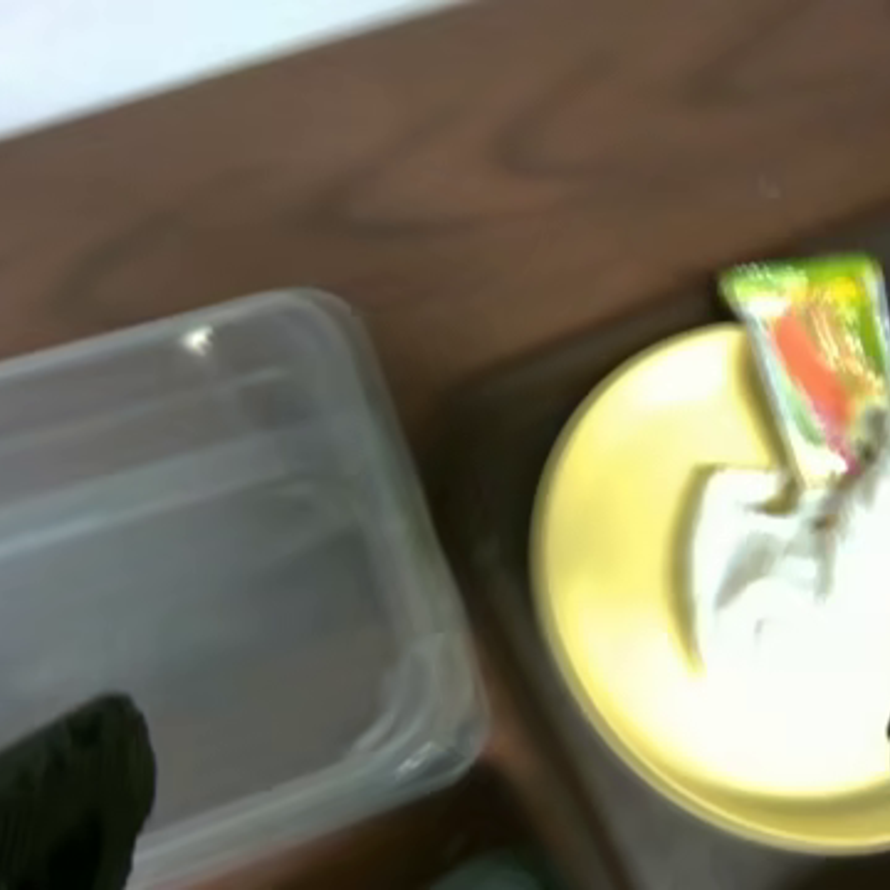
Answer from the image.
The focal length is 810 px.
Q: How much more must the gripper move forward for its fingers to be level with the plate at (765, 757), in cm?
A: 12.8 centimeters forward.
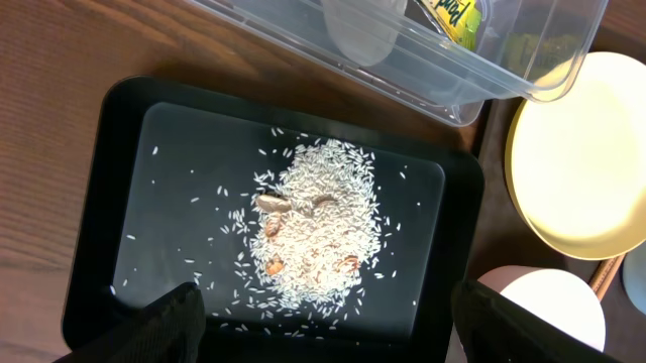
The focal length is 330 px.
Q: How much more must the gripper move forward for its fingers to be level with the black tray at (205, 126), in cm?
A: 17.1 centimeters forward.
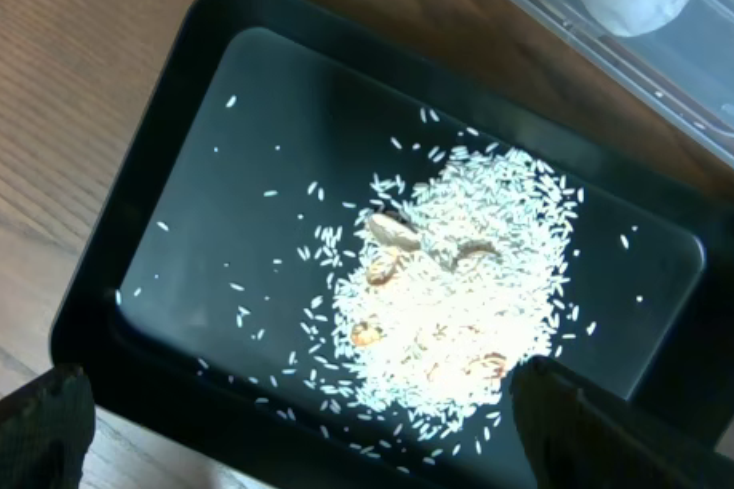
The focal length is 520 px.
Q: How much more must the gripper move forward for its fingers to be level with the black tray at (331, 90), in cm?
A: 16.8 centimeters forward.
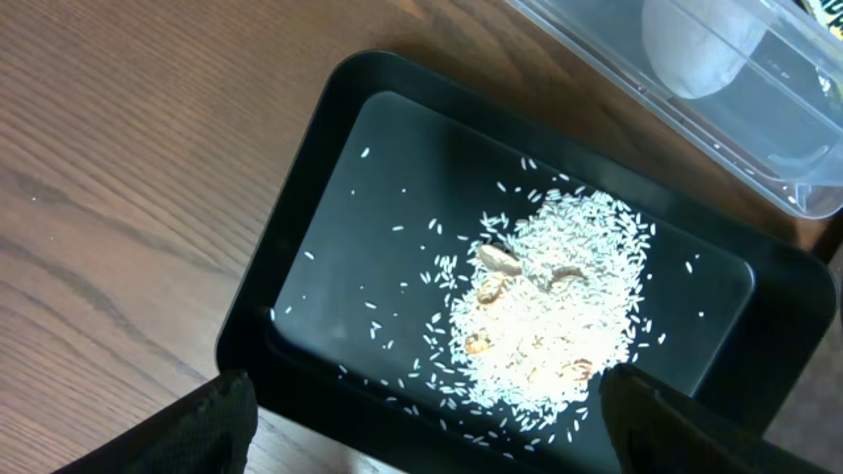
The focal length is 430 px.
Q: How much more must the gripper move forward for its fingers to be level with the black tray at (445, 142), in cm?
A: 16.8 centimeters forward.
